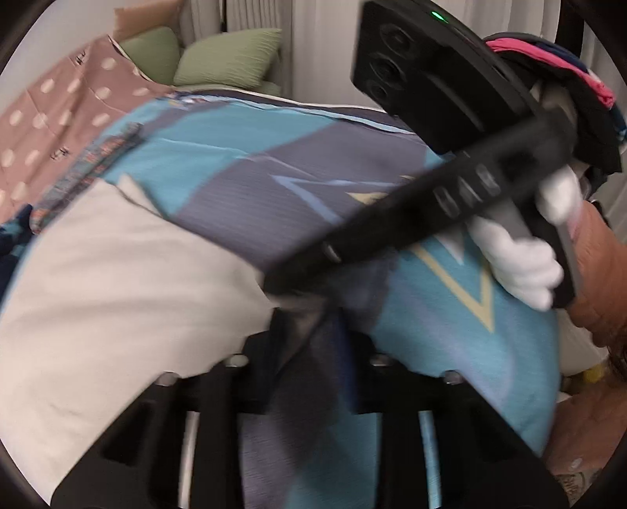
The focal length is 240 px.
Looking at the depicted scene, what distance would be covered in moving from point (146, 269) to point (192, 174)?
0.378ft

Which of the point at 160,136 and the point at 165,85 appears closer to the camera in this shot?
the point at 160,136

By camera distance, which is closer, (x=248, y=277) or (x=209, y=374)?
(x=209, y=374)

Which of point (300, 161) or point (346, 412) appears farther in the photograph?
point (300, 161)

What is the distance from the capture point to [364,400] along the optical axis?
6.4 cm

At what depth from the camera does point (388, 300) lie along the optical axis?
0.422ft

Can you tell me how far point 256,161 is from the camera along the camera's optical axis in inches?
8.54

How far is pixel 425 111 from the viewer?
0.092 metres

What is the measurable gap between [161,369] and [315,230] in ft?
0.406

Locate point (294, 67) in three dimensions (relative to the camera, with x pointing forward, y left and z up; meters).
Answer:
(0.848, 0.073, 0.841)

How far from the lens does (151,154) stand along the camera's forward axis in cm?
23.4

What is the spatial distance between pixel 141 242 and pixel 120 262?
20 mm

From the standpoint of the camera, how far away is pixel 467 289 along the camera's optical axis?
13.7cm

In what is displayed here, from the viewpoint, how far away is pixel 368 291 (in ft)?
0.429

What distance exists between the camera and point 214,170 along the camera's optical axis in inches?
7.93

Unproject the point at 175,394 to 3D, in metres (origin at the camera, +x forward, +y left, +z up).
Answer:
(0.062, 0.046, -0.048)

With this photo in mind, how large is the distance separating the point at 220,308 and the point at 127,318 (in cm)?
6.0

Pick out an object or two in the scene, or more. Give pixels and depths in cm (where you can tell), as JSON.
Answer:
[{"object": "brown polka-dot cloth", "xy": [59, 118]}, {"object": "pale cream garment", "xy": [117, 281], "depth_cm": 11.4}]
